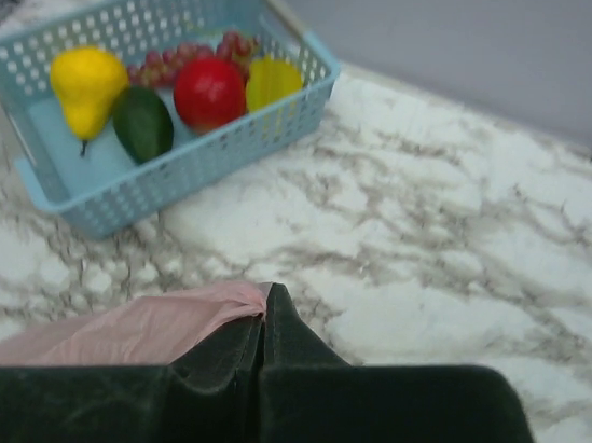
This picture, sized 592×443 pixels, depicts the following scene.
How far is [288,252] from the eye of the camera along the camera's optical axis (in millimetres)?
410

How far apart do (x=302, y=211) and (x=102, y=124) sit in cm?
23.1

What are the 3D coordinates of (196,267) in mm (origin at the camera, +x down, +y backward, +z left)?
(44, -397, 94)

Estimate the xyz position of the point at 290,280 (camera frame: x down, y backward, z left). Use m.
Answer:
(0.056, -0.398, 0.005)

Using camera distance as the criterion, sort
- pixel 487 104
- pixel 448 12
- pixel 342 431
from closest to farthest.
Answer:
pixel 342 431 < pixel 448 12 < pixel 487 104

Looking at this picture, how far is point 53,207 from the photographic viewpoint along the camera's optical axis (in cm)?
32.3

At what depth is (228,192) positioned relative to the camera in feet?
1.430

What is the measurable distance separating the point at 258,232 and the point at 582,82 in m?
0.364

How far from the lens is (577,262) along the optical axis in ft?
1.400

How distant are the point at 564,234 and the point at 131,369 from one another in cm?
50.1

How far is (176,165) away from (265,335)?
0.970ft

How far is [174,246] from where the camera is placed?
0.405m

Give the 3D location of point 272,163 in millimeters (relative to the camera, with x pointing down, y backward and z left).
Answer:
(-62, -455, 25)

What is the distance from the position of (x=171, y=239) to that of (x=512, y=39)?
391 millimetres

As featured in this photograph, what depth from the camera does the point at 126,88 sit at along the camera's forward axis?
0.424 m

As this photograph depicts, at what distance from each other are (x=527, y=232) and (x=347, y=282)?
199 mm

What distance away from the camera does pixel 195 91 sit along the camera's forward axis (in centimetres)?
40.6

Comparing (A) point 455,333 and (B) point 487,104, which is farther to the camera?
(B) point 487,104

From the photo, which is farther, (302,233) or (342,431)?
(302,233)

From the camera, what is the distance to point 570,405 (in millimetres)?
364

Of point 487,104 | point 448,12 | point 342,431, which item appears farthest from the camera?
point 487,104

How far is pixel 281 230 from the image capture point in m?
0.421

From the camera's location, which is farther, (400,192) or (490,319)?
(400,192)
